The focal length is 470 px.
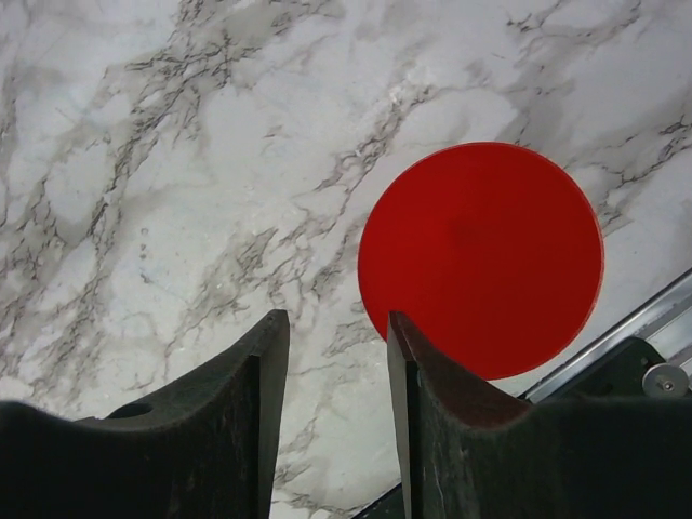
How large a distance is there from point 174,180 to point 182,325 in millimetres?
110

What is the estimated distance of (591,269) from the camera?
155mm

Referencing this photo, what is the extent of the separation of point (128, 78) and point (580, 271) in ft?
1.058

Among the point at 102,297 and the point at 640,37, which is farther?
the point at 102,297

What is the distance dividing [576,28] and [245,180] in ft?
0.782

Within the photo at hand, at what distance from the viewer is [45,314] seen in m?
0.376

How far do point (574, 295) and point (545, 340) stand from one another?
0.060 feet

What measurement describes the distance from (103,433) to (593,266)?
0.155m

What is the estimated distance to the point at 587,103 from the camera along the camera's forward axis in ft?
0.973

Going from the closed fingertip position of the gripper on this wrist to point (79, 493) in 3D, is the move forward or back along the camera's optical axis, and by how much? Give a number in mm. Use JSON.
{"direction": "back", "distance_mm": 106}

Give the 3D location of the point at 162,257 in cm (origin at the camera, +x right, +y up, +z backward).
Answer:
(-13.7, 0.1, -35.4)

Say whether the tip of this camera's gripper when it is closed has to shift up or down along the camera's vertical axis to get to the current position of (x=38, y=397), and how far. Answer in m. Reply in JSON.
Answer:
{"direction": "down", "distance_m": 0.095}

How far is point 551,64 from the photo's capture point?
0.296m

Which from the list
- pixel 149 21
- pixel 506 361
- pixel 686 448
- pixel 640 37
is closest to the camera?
pixel 686 448

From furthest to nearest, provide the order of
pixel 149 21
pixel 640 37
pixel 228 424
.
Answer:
pixel 149 21
pixel 640 37
pixel 228 424

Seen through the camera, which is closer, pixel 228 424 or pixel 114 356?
pixel 228 424

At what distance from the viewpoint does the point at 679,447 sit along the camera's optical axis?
3.1cm

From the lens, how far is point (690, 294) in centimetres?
30.8

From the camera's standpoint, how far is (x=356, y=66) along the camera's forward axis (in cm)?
31.2

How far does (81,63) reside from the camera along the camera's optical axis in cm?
33.7

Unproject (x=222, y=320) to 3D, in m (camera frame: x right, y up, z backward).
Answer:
(-0.093, -0.046, -0.356)

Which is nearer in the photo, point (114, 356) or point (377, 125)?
point (377, 125)

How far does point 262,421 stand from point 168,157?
282 mm

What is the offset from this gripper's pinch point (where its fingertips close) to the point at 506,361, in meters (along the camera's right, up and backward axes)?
(0.059, -0.016, -0.015)

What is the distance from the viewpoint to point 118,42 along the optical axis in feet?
1.086

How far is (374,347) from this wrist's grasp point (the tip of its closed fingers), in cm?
20.1

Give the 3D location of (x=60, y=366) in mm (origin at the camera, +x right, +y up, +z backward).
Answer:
(-232, -87, -382)
